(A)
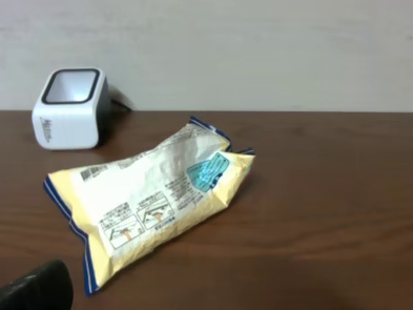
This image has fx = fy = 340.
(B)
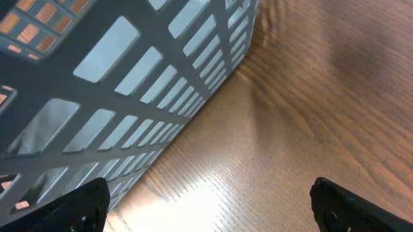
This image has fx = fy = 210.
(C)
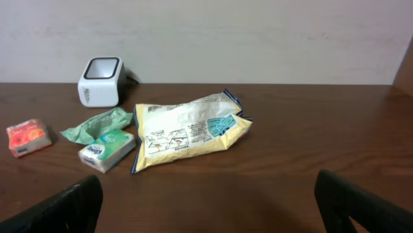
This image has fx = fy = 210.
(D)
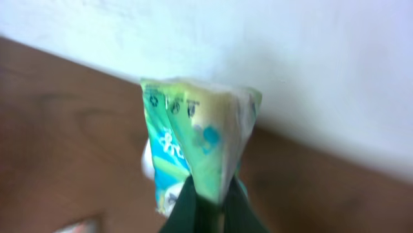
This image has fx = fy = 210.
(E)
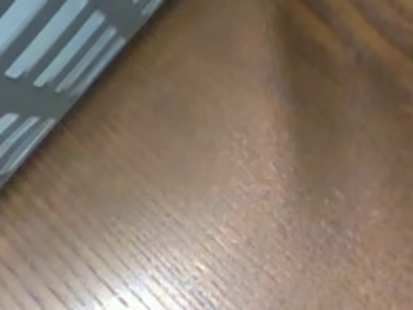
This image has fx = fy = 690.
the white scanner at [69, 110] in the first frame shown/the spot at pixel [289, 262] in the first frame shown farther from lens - the white scanner at [69, 110] in the first frame shown
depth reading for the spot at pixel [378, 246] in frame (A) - 30.8 cm
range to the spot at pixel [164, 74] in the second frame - 11.4 cm
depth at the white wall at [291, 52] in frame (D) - 24.0 cm
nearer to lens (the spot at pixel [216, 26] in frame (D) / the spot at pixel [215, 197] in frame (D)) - the spot at pixel [215, 197] in frame (D)
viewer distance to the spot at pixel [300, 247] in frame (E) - 26.7 cm
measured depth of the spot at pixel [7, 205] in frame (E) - 27.7 cm
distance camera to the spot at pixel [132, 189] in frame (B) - 28.4 cm
